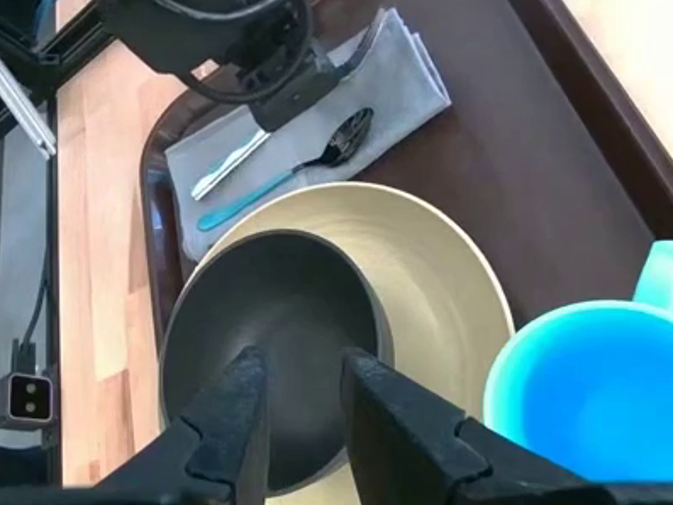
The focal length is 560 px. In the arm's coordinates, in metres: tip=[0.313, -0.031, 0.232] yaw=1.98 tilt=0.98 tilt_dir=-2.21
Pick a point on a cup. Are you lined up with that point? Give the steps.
Cup: at (622, 410)
Spot straight below the gripper: (553, 472)
Gap right in the image ≈ 0.039 m
Gap up in the image ≈ 0.022 m
Image right, in the arm's axes = (cos(yaw), sin(yaw)) = (cos(1.98), sin(1.98)) = (-0.398, 0.917)
Image up, in the arm's axes = (-sin(yaw), cos(yaw)) = (-0.917, -0.398)
Move = gap right × image right + gap up × image up = 0.039 × (-0.398, 0.917) + 0.022 × (-0.917, -0.398) = (-0.036, 0.027) m
Goal = tip + move = (0.313, -0.031) + (-0.036, 0.027) = (0.277, -0.004) m
Distance to move = √((-0.036)² + 0.027²) = 0.045 m
Lined up (within 0.02 m)? 0.045 ≥ 0.02, so no
